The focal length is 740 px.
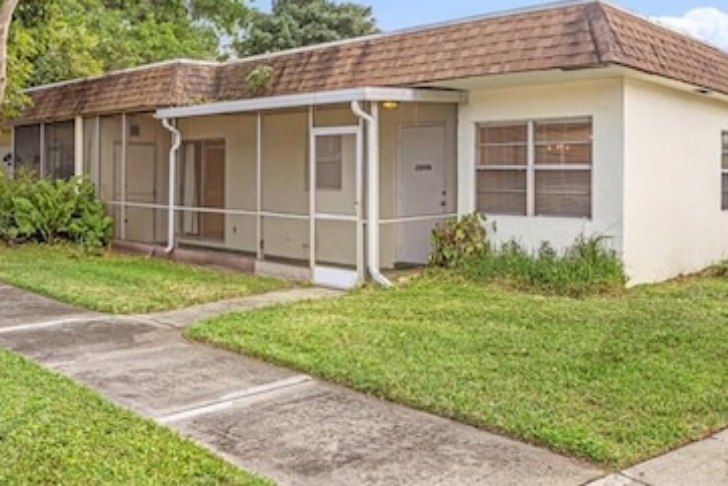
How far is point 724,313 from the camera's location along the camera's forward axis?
780 centimetres

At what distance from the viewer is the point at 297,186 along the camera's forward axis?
12.7 m

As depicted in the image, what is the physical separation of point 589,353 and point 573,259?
11.4 feet

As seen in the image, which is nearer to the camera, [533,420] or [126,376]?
[533,420]

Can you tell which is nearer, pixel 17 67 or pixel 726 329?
pixel 726 329

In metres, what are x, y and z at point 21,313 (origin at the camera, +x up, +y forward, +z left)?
(-0.77, 8.36, 3.79)

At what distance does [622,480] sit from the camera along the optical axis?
4021 millimetres

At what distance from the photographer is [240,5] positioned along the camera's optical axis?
30.0 metres

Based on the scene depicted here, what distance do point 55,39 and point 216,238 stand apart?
8.56 meters

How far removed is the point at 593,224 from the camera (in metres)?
9.52

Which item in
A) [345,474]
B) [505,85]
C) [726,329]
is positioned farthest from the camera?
[505,85]

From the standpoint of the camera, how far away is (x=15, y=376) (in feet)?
18.9

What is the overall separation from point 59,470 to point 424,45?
7866 millimetres

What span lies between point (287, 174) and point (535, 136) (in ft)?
15.3

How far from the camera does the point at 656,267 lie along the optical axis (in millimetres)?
10114

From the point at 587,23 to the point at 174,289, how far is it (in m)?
6.15

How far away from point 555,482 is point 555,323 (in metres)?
3.51

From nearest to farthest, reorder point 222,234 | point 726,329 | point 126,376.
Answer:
point 126,376
point 726,329
point 222,234

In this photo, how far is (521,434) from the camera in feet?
15.1

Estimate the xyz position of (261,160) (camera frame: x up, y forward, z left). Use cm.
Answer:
(133, 1184, 164)

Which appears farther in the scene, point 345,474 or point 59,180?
point 59,180

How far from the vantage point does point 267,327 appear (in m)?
7.44

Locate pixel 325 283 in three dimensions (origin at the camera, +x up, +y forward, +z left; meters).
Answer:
(-0.55, 10.48, 0.53)
